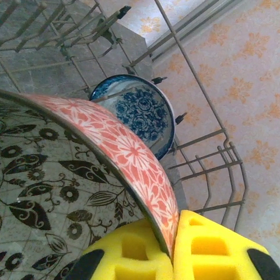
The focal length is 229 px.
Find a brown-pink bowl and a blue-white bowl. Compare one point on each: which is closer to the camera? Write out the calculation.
Brown-pink bowl: at (43, 175), depth ≈ 12.5 cm
Blue-white bowl: at (138, 112), depth ≈ 32.0 cm
Compare the depths: 12.5 < 32.0
Closer to the camera: brown-pink bowl
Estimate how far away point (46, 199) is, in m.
0.128
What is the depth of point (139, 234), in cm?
7.2
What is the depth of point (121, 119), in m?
0.323
